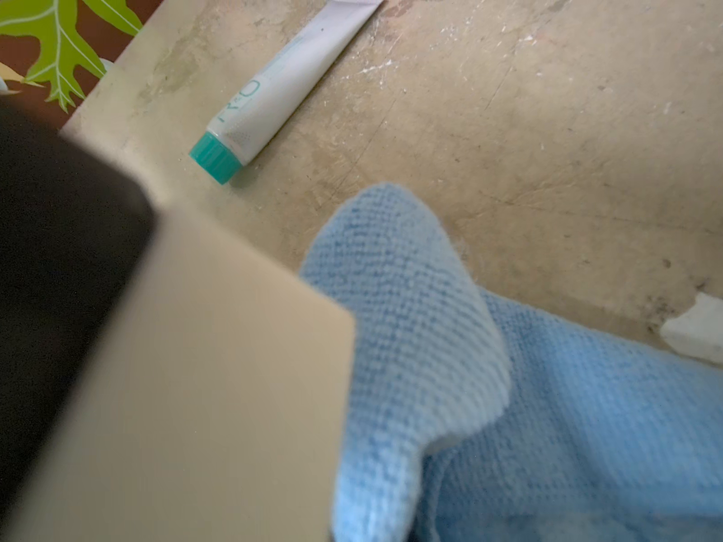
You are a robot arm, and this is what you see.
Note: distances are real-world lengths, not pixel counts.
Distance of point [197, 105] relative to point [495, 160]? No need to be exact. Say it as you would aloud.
Twenty-six centimetres

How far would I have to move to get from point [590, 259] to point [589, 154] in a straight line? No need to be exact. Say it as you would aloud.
Four centimetres

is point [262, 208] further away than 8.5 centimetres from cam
Yes

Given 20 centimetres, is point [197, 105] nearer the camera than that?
No

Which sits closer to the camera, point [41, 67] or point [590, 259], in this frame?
Point [590, 259]

